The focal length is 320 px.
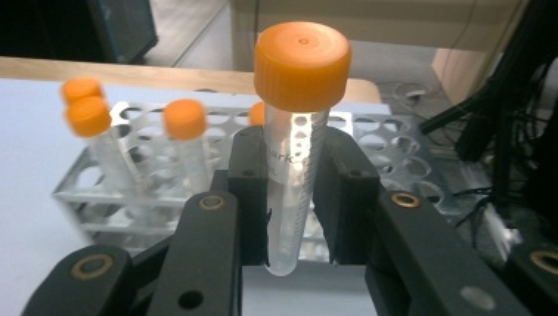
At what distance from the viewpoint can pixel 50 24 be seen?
1259mm

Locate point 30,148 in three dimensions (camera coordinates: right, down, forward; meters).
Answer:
(-0.262, -0.010, 0.325)

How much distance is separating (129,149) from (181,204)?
0.200ft

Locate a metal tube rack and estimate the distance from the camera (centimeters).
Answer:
[132,193], 19.2 centimeters

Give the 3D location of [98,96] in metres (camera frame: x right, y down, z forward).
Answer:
(-0.103, -0.035, 0.178)

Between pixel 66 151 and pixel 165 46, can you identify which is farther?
pixel 165 46

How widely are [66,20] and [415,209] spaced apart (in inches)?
63.86

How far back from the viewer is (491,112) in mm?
1276

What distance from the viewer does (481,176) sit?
1.396 m

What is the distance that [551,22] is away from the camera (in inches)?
39.32

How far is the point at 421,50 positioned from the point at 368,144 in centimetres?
237.9

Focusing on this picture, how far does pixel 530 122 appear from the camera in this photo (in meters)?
1.271

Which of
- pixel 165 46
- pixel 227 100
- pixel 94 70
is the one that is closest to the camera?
pixel 227 100

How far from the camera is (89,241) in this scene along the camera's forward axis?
0.730ft

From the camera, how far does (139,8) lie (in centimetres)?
173.9

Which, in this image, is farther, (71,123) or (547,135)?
(547,135)

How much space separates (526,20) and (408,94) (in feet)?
2.600

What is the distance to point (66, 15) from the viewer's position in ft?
4.181
